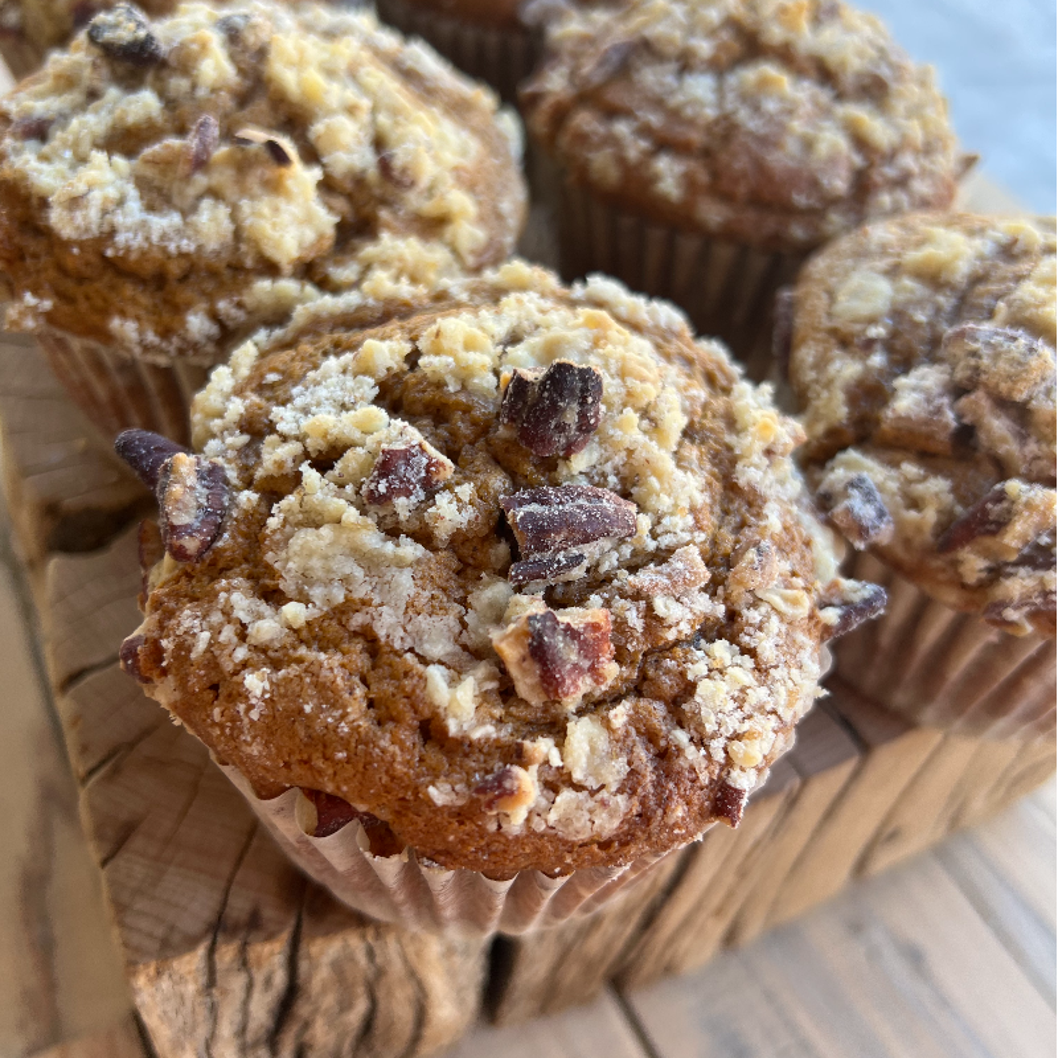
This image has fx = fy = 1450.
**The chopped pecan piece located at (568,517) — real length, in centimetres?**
1.3 cm

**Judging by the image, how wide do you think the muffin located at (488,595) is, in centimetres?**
7.4 cm

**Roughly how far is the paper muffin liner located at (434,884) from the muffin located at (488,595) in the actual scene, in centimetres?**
3.1 cm

